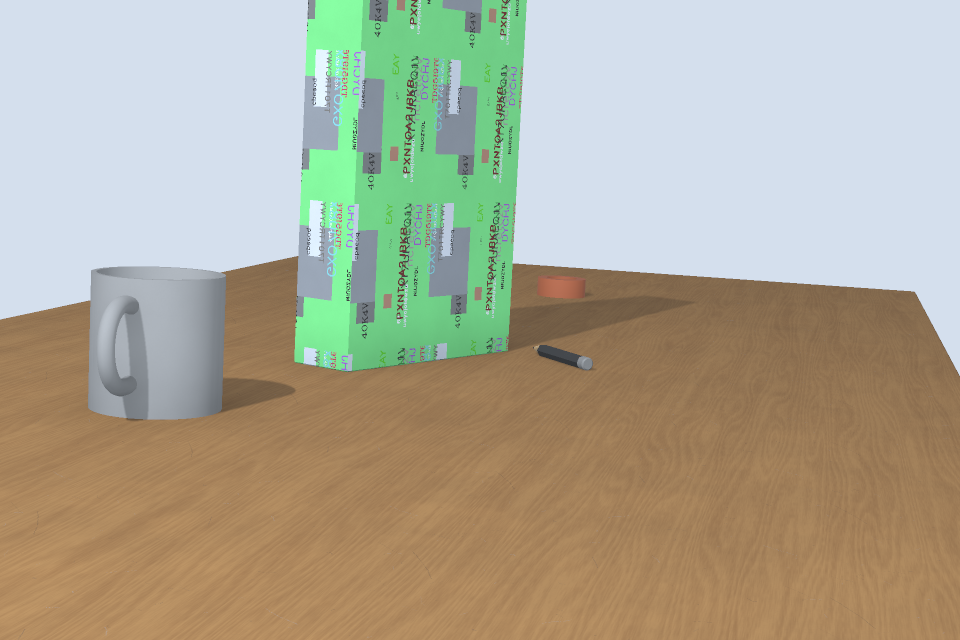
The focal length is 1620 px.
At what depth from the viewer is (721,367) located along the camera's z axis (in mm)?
1258

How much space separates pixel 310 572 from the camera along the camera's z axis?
0.637 metres

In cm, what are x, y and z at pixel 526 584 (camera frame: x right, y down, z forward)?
(1.8, 10.4, 63.6)

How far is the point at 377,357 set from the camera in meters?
1.161

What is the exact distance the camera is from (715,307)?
1.693 metres

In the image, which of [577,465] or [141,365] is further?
[141,365]

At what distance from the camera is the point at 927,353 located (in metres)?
1.408

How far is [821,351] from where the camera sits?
1384mm

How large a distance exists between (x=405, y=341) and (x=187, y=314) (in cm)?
27.9

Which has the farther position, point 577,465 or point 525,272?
point 525,272

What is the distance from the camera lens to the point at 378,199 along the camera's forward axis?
3.748ft

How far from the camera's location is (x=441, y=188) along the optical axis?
3.924 ft

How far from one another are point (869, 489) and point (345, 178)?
1.478 feet

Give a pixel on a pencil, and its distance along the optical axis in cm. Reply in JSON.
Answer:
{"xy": [564, 357], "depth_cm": 122.6}

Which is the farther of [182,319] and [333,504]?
[182,319]

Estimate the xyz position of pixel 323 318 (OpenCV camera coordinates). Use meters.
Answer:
(-0.111, -0.001, 1.148)

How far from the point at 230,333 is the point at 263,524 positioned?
612mm

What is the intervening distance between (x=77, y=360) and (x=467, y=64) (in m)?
0.355
